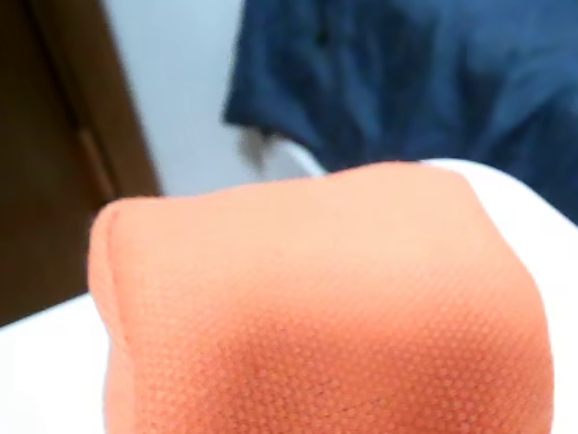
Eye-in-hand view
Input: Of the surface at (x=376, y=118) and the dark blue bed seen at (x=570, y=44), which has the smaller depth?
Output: The dark blue bed seen at (x=570, y=44)
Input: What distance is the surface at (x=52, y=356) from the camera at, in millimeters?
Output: About 148 mm
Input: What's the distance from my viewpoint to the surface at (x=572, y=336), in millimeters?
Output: About 140 mm
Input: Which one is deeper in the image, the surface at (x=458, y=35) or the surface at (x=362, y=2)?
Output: The surface at (x=362, y=2)
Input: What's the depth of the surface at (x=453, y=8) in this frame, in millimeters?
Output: About 402 mm
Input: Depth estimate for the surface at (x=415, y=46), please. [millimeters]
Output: About 426 mm
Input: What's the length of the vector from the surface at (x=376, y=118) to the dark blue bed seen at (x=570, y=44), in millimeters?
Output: About 183 mm
